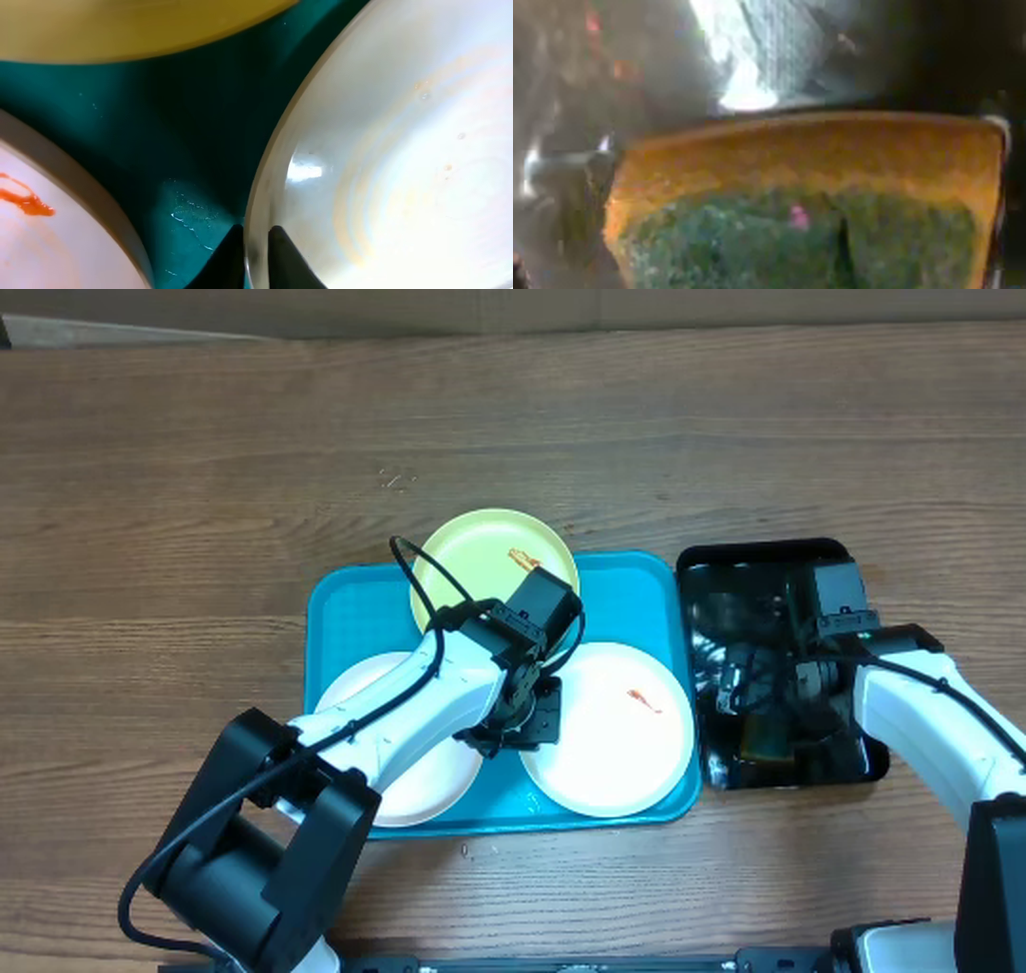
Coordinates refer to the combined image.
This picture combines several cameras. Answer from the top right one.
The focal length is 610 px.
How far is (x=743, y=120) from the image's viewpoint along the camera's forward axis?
0.318 ft

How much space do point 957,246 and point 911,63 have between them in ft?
0.089

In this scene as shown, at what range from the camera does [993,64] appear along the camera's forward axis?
8.7 cm

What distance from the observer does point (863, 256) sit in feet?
0.273

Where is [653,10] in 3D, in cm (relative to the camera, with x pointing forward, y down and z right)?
(9.3, -2.1, -1.8)

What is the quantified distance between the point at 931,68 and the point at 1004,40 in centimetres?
1.1

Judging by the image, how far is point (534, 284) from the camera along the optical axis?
11.5cm

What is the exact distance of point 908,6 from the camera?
8.6cm

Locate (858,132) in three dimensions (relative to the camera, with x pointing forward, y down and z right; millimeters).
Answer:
(89, -2, 13)

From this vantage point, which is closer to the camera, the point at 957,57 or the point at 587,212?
the point at 957,57

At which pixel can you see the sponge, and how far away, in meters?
[809,222], 0.083 meters

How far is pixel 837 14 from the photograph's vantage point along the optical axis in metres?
0.088

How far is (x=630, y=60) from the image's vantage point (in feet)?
0.318

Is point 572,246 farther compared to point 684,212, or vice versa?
point 572,246

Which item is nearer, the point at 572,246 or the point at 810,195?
the point at 810,195

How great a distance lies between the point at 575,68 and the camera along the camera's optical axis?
0.099 meters
